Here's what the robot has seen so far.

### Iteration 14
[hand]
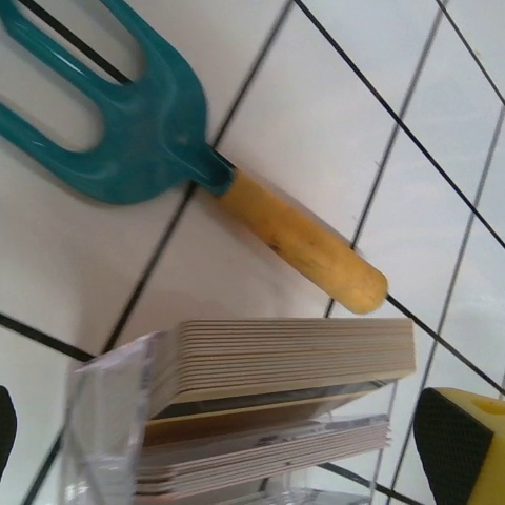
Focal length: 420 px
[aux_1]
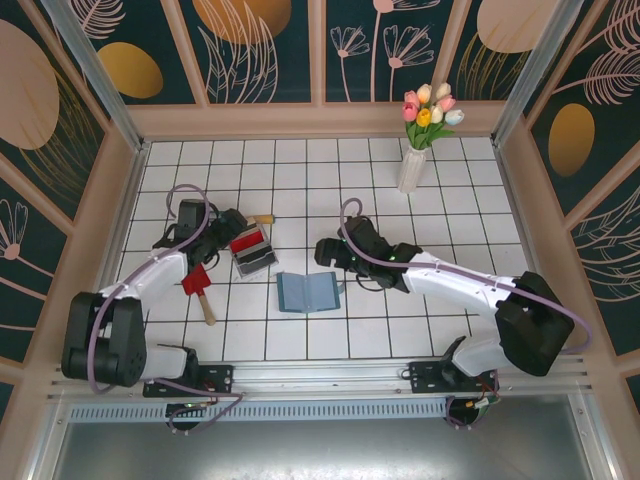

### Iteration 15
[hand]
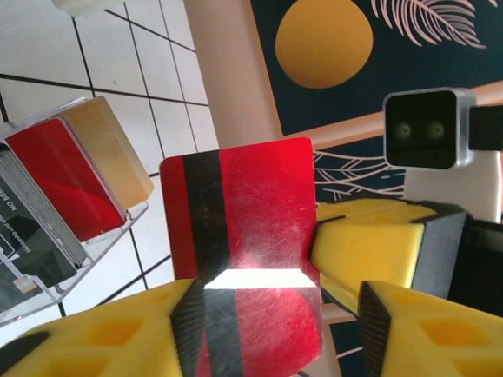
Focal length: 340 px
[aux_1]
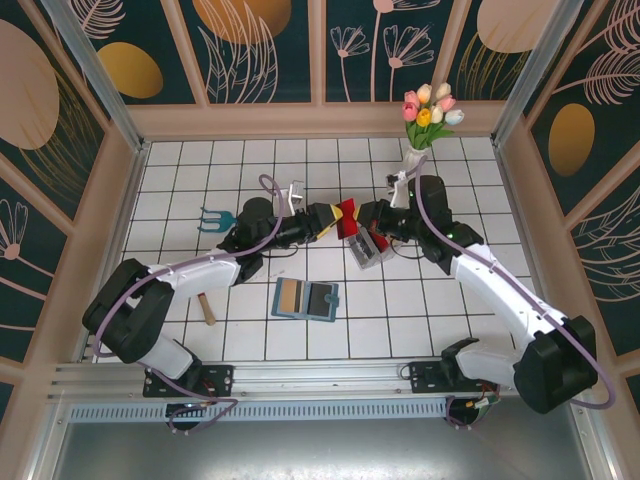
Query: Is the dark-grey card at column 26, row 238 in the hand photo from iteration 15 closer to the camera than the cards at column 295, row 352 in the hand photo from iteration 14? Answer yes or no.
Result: No
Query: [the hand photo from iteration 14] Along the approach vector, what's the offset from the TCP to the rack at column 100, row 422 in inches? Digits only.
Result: 0.8
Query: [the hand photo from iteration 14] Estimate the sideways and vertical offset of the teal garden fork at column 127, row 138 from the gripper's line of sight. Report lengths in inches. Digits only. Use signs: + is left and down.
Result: 1.3, -1.7
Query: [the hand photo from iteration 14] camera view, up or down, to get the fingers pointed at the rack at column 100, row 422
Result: down
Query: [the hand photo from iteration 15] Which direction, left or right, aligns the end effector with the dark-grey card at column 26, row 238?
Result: left
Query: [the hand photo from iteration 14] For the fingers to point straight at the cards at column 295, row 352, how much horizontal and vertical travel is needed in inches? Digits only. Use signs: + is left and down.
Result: -0.8, -0.1
